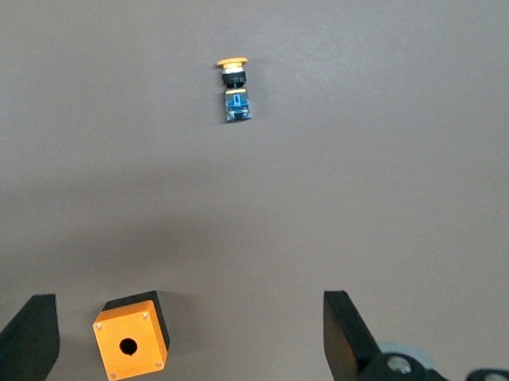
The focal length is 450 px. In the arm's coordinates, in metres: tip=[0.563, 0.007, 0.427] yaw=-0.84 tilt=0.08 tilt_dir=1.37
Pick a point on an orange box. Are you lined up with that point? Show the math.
Orange box: pixel (130, 330)
Spot straight below the gripper: (224, 164)
Offset right in the picture ≈ -0.115 m
Offset up in the picture ≈ -0.197 m
Picture right, in the arm's axes = (cos(yaw), sin(yaw)) = (cos(-0.84), sin(-0.84)) = (0.667, -0.745)
Picture up, in the arm's axes = (-sin(yaw), cos(yaw)) = (0.745, 0.667)
Move = offset right × picture right + offset up × picture up = -0.115 × (0.667, -0.745) + (-0.197) × (0.745, 0.667) = (-0.223, -0.046) m
New position = tip + move = (0.563, 0.007) + (-0.223, -0.046) = (0.340, -0.039) m
Length of the move = √((-0.223)² + (-0.046)²) = 0.228 m
Lined up (within 0.02 m)? 0.228 ≥ 0.02, so no
